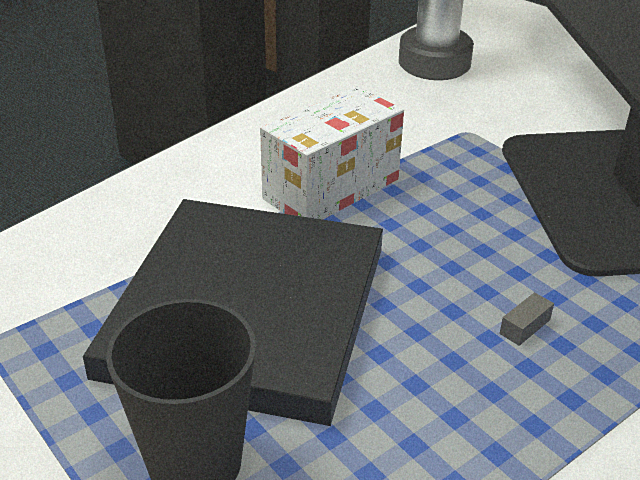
Is distance camera to the point at x=285, y=171 smaller than 50 centimeters?
(1) No
(2) Yes
=> (1) No
Which lies at the greater depth: the cup located at x=185, y=368 or the block located at x=526, y=318?
(1) the block
(2) the cup
=> (1) the block
Which sits further from the lens, the point at x=151, y=430 or the box located at x=271, y=287?
(1) the box located at x=271, y=287
(2) the point at x=151, y=430
=> (1) the box located at x=271, y=287
What's the distance to the point at x=476, y=323 from the camera position?
(1) 272.8 centimeters
(2) 32.8 centimeters
(3) 66.4 centimeters
(4) 134.6 centimeters
=> (3) 66.4 centimeters
The cup located at x=185, y=368 is how far from the block located at x=526, y=318?
(1) 26.1 centimeters
(2) 15.7 centimeters
(3) 5.7 centimeters
(4) 9.4 centimeters
=> (1) 26.1 centimeters
the depth at the point at x=587, y=66?
(1) 50.1 centimeters
(2) 103.1 centimeters
=> (2) 103.1 centimeters
